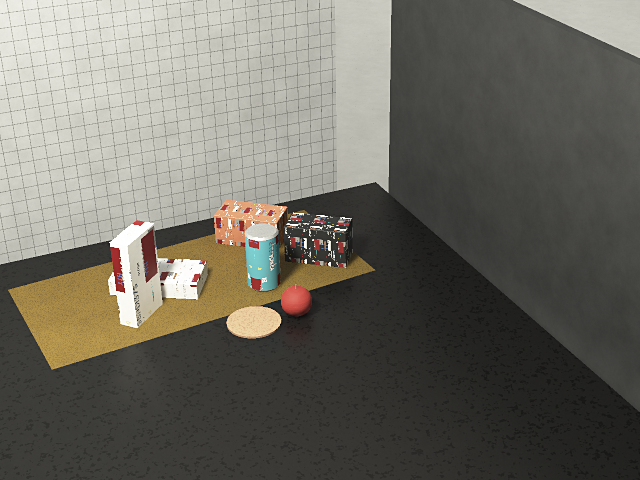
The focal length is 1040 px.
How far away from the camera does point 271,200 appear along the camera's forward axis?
2.67 meters

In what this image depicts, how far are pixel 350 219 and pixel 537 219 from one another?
15.58 inches

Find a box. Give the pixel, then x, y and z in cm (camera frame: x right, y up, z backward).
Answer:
(136, 273), at (-33.7, -6.2, -190.7)

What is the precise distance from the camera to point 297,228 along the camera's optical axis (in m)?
2.11

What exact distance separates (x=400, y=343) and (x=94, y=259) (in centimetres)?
69.8

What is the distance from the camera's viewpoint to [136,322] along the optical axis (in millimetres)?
1941

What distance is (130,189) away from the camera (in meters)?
2.49

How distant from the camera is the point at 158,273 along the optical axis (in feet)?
6.50

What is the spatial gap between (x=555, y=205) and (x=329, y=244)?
0.47 meters

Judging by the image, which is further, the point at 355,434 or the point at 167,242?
the point at 167,242

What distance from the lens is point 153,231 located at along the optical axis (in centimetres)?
193.6

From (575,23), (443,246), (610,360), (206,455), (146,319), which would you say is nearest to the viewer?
(206,455)

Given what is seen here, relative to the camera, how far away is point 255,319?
1.96 m

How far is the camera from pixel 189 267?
6.794 ft

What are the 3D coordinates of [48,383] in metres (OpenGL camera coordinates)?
(-0.472, -0.249, -1.805)

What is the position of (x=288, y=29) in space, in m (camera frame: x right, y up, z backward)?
(-0.075, 0.502, -2.474)

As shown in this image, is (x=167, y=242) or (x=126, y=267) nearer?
(x=126, y=267)

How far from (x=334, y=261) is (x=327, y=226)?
7.4 centimetres
